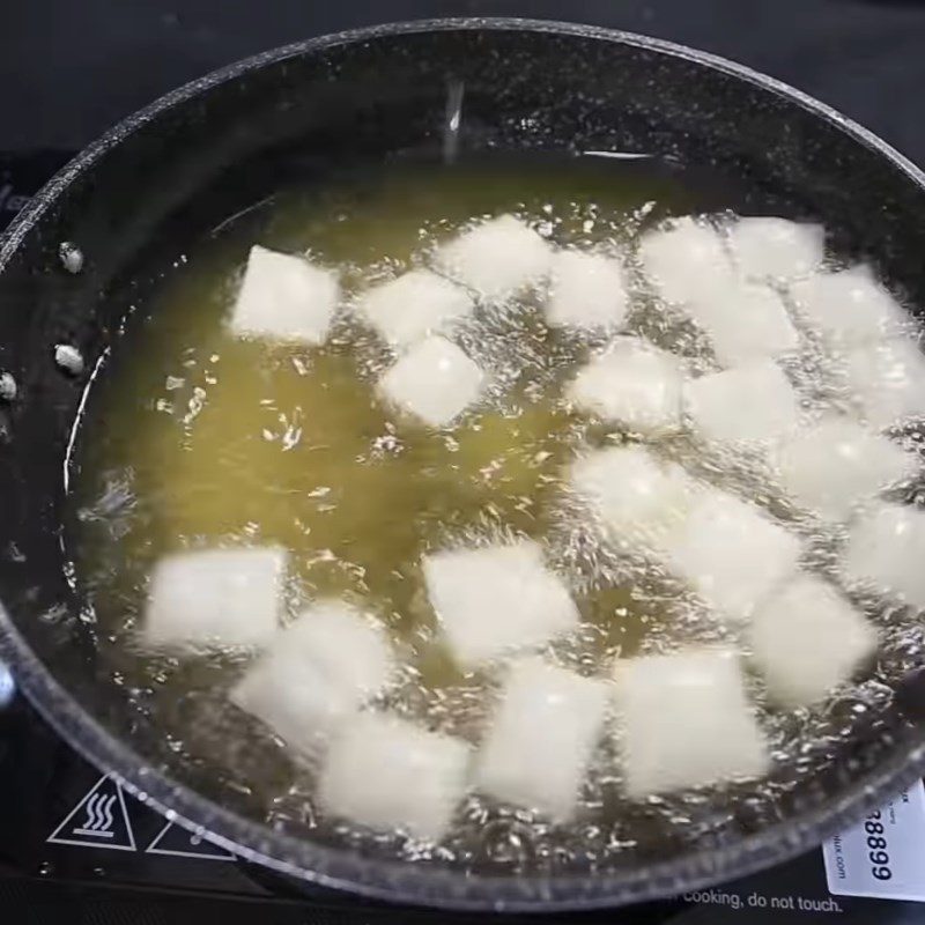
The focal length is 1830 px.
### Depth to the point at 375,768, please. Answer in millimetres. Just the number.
445

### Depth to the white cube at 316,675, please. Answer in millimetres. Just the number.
463

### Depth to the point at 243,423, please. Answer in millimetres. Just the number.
524

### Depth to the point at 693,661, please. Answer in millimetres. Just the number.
466

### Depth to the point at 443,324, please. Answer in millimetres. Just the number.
545

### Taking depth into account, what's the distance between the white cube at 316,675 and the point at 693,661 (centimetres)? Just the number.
9.6

